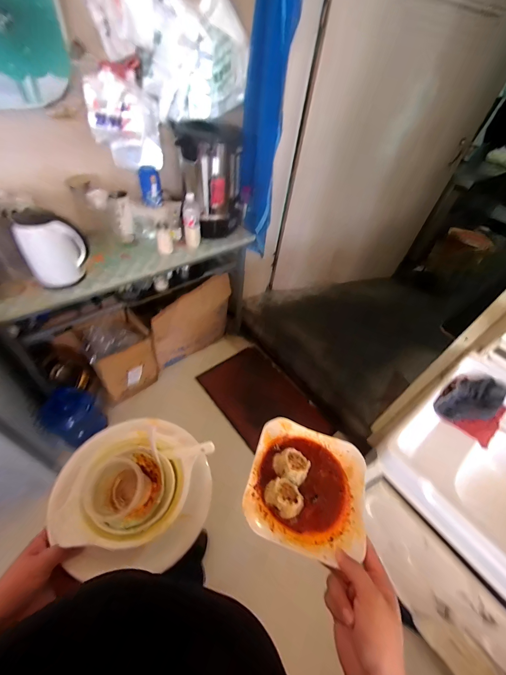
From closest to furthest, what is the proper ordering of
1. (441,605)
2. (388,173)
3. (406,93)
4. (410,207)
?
(441,605), (406,93), (388,173), (410,207)

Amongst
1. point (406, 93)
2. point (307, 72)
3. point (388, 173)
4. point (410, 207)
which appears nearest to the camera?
point (307, 72)

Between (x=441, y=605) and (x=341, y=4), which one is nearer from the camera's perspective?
(x=441, y=605)

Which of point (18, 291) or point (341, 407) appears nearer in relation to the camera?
point (18, 291)

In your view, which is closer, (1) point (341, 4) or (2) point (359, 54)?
(1) point (341, 4)

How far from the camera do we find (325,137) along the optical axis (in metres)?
1.457

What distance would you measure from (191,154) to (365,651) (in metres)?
1.478

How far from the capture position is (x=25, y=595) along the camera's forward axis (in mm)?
320

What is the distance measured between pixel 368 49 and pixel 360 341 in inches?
57.87

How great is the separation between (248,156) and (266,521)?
1336 millimetres

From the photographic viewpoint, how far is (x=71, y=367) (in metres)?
1.494

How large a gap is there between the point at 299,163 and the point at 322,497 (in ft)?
5.355

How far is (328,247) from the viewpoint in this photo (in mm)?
1979

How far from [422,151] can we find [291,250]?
93.3cm

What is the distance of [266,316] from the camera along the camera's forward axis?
6.668 feet

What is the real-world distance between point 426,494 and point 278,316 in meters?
1.541

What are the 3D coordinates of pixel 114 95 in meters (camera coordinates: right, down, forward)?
(-0.538, -0.940, 1.061)

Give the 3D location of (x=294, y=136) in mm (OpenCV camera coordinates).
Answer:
(214, -1021, 1386)

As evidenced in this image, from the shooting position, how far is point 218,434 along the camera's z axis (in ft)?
6.099

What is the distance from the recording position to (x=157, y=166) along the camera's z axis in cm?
128.8

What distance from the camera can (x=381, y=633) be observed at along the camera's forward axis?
0.897 ft

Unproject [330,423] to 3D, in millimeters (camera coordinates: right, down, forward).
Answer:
(467, 515, 1635)

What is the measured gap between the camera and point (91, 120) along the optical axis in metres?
1.070
